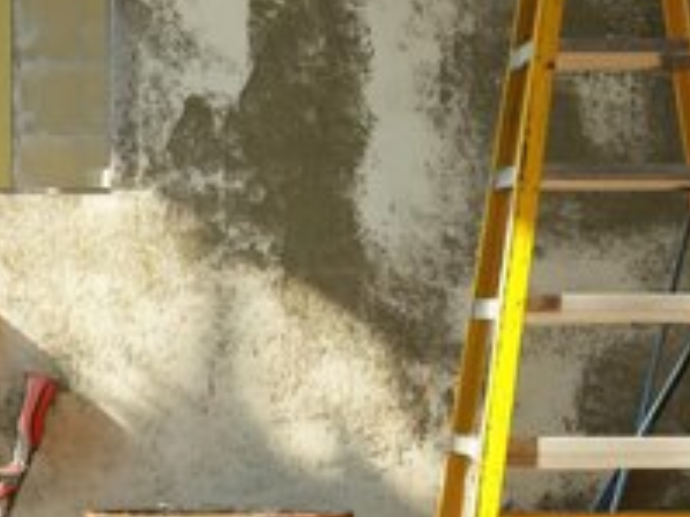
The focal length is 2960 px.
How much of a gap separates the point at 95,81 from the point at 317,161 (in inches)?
232

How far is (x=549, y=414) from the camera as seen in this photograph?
7.07 meters

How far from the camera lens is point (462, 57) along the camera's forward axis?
707cm

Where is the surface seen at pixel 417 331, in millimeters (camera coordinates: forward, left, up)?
(7054, -172, -172)

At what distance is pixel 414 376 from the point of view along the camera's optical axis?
23.1 feet

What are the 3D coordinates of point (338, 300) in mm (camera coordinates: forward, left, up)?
(7055, 17, -99)

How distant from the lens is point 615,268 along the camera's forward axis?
7.08 metres

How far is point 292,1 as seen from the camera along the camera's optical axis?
7.07 meters

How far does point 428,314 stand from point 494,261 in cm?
62

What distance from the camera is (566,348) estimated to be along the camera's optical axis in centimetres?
707

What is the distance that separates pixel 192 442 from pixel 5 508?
1.64 feet

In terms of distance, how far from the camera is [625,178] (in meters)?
6.05

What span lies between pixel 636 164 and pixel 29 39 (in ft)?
21.7

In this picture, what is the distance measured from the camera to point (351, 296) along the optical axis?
706cm

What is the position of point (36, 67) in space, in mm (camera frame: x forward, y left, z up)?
(12810, 1339, 827)

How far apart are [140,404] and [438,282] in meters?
0.76

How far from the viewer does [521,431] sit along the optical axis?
7088mm

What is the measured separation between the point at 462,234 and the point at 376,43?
0.50m
